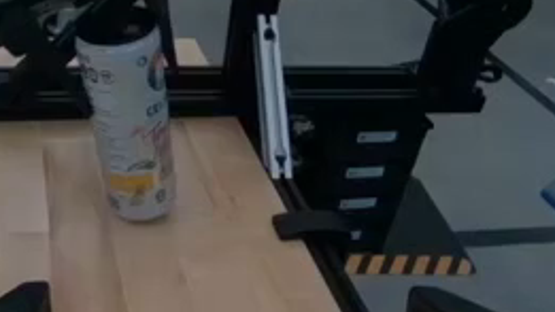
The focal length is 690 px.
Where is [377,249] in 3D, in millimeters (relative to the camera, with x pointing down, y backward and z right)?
(115, -855, 118)

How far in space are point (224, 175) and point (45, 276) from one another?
0.201m

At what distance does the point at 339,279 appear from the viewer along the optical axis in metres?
0.526

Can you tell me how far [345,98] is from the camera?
2.408 ft

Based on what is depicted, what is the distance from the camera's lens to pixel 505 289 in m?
1.864

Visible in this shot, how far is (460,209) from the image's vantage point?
2148mm

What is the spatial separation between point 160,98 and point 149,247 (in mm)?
117

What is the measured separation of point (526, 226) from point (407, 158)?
4.821 feet

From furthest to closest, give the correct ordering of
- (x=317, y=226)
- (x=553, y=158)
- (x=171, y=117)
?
(x=553, y=158)
(x=171, y=117)
(x=317, y=226)

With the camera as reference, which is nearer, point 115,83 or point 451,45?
point 115,83

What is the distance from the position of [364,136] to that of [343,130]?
0.088 ft

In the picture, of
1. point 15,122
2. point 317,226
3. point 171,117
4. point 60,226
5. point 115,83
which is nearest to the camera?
point 115,83

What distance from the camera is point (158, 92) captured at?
1.541ft

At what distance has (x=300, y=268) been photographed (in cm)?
52.7

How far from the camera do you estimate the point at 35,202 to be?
533 millimetres

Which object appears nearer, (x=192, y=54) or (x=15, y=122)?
(x=15, y=122)

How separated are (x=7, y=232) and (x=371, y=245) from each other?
47.1 centimetres

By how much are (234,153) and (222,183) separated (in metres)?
0.053

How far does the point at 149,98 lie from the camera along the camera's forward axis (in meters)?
0.466

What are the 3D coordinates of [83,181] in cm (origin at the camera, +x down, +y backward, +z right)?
(2.2, -57.0, -16.5)

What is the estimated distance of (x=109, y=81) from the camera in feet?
1.480

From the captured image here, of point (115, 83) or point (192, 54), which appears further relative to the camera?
point (192, 54)

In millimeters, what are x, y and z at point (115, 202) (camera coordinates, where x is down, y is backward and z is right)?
(35, -510, -123)
